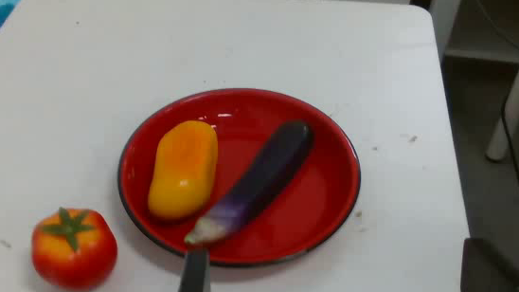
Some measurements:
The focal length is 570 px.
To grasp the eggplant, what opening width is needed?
3.8 cm
